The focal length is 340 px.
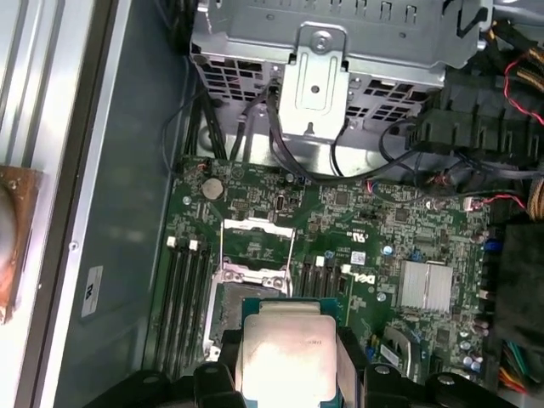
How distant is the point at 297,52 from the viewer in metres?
0.251

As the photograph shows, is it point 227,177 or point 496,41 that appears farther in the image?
point 227,177

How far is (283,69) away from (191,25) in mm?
78

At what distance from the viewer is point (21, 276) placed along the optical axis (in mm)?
337

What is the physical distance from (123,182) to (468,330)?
32.2 cm

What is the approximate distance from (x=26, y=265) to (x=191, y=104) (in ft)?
0.768

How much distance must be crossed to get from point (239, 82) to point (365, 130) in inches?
5.40

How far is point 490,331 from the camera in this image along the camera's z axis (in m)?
0.299

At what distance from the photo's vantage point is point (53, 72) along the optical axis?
35.7 cm

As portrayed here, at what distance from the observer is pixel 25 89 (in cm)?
35.6

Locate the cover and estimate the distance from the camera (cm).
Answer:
[257, 226], 32.0 cm

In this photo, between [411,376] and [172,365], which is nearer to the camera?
[411,376]

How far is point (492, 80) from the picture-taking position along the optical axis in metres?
0.248

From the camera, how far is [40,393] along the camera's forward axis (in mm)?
165

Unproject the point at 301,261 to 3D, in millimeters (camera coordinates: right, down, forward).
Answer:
(29, 50, 317)

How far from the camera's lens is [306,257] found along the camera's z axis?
0.299 meters

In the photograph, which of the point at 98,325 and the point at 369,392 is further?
the point at 98,325

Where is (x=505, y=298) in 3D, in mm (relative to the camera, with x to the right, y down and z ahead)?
(198, 77, 281)
